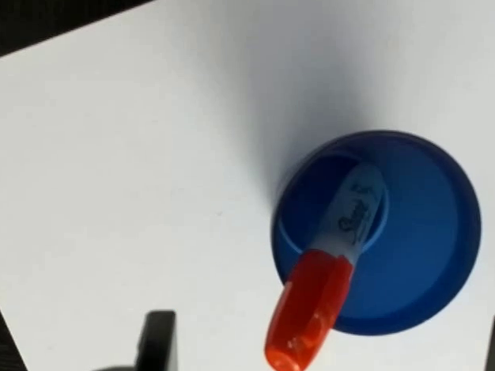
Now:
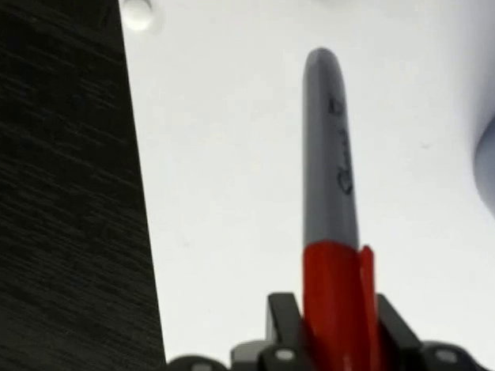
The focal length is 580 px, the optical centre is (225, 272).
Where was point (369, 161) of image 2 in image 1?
[183, 242]
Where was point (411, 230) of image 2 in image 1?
[237, 288]
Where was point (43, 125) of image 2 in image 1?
out of view
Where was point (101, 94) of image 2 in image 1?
out of view
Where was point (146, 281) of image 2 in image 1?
out of view
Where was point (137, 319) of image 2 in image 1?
out of view
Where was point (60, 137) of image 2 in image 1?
out of view
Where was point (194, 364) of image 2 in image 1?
on the gripper
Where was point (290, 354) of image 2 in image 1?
on the gripper
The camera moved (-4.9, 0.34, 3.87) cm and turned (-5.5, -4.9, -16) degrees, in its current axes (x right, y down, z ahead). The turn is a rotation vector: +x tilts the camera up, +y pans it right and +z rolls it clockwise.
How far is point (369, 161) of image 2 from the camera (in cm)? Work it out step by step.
Same point in image 1: (183, 242)
Lens distortion: small
Without the rotation = (183, 242) rotated by (5.5, 4.9, 16) degrees = (250, 183)
Parallax in x = 250 - 369 = -119 px
Pixels from centre = 250 - 225 = 25 px
Depth = (focal length × move right - pixels from centre × move ahead) / parallax = (580 × (-4.9) - 25 × 3.87) / (-119) = (-2842 - 96.75) / (-119) = -2938.75 / (-119) = 24.7 cm
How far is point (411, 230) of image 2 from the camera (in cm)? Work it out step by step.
Same point in image 1: (237, 288)
Lens distortion: small
Without the rotation = (237, 288) rotated by (5.5, 4.9, 16) degrees = (289, 243)
Parallax in x = 289 - 411 = -122 px
Pixels from centre = 289 - 225 = 64 px
Depth = (focal length × move right - pixels from centre × move ahead) / parallax = (580 × (-4.9) - 64 × 3.87) / (-122) = (-2842 - 247.68) / (-122) = -3089.68 / (-122) = 25.3 cm
